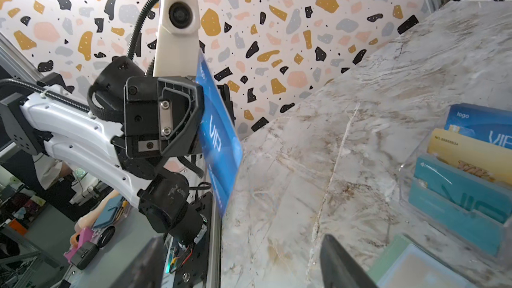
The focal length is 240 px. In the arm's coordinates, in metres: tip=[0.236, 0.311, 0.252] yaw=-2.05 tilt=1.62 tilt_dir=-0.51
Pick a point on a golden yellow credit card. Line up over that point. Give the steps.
Golden yellow credit card: pixel (495, 163)
Spot straight below the gripper: below the picture
Offset right in the picture ≈ 0.187 m
Offset up in the picture ≈ 0.125 m
Picture right, in the arm's axes = (cos(yaw), sin(yaw)) = (cos(-2.05), sin(-2.05)) = (-0.461, -0.887)
Picture up, in the arm's axes = (-sin(yaw), cos(yaw)) = (0.887, -0.461)
Move = offset right × picture right + offset up × picture up = 0.187 × (-0.461, -0.887) + 0.125 × (0.887, -0.461) = (0.025, -0.223) m
Target = tip + move = (0.236, 0.311) + (0.025, -0.223) = (0.261, 0.088) m
Distance to move = √(0.025² + (-0.223)²) = 0.224 m
Lined up to begin with (within 0.02 m)? 0.224 ≥ 0.02, so no
